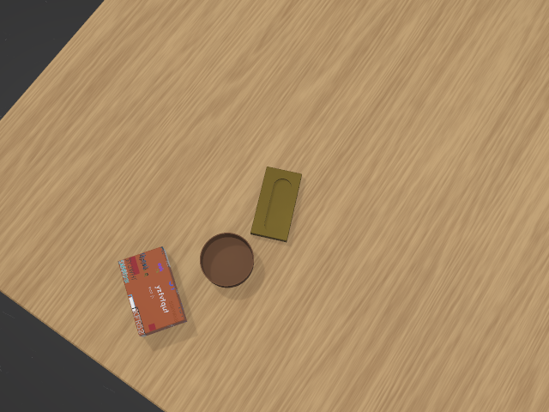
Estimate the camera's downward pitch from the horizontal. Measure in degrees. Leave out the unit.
74
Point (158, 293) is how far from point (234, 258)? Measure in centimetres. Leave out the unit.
10.2
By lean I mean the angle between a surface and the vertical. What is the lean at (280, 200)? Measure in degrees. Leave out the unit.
90
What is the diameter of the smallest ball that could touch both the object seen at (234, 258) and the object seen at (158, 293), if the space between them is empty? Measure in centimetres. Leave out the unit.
3.7
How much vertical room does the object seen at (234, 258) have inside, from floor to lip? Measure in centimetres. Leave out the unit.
1.7
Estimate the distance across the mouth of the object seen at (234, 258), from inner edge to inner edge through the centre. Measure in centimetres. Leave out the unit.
6.4
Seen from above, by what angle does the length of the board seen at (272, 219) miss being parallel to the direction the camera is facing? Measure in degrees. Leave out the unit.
13
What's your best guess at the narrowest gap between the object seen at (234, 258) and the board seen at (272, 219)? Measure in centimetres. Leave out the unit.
1.3
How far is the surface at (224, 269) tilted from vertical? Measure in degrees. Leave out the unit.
90
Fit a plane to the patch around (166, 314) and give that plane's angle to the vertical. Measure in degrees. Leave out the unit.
90
